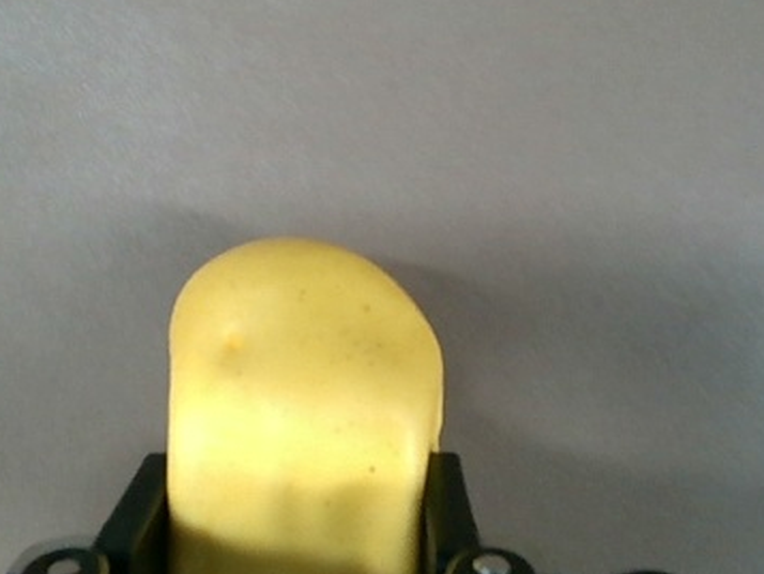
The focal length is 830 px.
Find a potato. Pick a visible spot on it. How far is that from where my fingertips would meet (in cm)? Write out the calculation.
Where the fingertips would meet: pixel (301, 534), depth ≈ 16.4 cm
Potato: pixel (307, 384), depth ≈ 13.2 cm
Forward = object depth − fingertip depth = 13.2 − 16.4 = -3.2 cm
Right of the fingertips ≈ 0.3 cm
Down from the fingertips ≈ -3.6 cm
Total distance = √(forward² + right² + down²) = √((-3.2)² + 0.3² + (-3.6)²) = 4.8 cm
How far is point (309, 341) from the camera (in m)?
0.134
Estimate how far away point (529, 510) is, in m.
0.185
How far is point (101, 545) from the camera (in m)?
0.125
